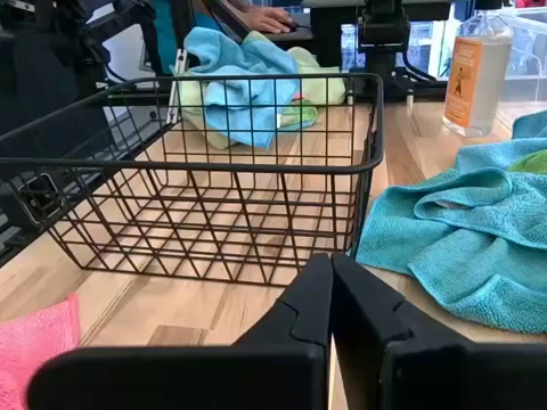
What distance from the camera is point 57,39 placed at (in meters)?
0.743

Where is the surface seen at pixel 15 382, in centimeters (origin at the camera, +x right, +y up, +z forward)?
(-15.6, -10.8, 23.3)

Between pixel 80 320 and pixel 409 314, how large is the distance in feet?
0.959

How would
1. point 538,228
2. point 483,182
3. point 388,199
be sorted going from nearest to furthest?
point 538,228 → point 483,182 → point 388,199

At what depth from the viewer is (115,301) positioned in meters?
0.307

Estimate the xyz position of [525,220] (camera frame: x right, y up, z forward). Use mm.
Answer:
(212, -13, 295)

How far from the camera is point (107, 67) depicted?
2.704ft

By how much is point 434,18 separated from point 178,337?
0.449 meters

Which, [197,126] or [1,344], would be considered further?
[197,126]

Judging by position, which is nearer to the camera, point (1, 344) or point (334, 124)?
point (1, 344)

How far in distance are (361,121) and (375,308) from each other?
22.61 inches

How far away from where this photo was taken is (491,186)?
0.333m

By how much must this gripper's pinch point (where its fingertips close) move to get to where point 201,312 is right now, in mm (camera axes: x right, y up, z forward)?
(-73, -64, 178)

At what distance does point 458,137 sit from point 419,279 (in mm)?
333

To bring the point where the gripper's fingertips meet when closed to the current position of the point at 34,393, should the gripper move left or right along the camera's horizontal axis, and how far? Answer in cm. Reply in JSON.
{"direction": "left", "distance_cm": 4.1}

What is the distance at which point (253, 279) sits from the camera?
12.29 inches

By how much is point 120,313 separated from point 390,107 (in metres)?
0.557

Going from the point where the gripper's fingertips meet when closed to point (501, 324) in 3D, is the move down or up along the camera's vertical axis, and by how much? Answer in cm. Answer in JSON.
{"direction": "down", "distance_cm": 6.3}

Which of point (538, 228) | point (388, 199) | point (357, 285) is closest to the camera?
point (357, 285)

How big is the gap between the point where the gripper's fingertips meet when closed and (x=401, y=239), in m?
0.237

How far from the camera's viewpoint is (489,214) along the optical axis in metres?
0.304

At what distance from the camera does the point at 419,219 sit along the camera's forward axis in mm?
340

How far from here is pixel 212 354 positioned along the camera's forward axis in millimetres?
35

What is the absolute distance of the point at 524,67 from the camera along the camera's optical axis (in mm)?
434

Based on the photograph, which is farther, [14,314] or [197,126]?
[197,126]

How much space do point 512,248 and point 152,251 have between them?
305 mm

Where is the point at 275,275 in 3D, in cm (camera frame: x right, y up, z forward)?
(0.2, -5.9, 31.3)
